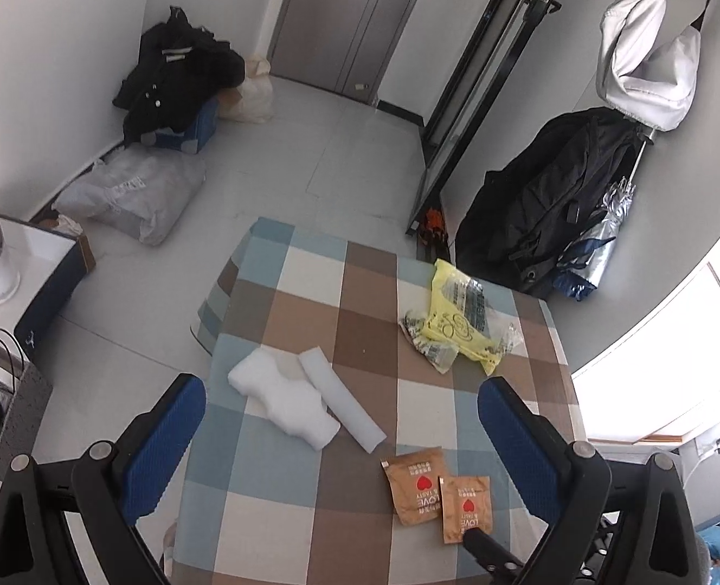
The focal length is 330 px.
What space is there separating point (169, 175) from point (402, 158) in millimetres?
1254

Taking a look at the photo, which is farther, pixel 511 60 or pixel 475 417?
pixel 511 60

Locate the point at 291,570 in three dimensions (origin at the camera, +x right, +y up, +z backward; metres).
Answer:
(-0.044, -0.193, -0.169)

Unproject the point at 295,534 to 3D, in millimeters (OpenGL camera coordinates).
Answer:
(-42, -171, -188)

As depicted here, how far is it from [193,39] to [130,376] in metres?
1.063

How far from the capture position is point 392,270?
39.2 cm

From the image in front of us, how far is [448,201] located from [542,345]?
96.1 centimetres

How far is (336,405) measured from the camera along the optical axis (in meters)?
0.255

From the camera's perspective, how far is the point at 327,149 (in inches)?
57.99

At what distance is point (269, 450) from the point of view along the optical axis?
0.727ft

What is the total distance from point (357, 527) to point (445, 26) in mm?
2528

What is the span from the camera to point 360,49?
189.4 cm

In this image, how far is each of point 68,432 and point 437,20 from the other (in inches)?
105.76

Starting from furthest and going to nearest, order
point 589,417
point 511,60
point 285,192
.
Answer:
point 285,192 → point 511,60 → point 589,417

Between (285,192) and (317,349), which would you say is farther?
(285,192)

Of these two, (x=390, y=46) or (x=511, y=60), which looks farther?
(x=390, y=46)

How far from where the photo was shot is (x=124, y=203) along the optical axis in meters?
0.679

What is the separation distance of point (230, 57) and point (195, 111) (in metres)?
0.249

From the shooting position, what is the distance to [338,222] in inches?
44.73

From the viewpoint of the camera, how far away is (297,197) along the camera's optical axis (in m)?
1.149

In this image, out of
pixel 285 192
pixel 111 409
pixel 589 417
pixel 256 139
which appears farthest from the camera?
pixel 256 139

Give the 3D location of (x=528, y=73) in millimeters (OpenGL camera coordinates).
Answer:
(532, 666, -768)

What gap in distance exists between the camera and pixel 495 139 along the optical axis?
36.79 inches
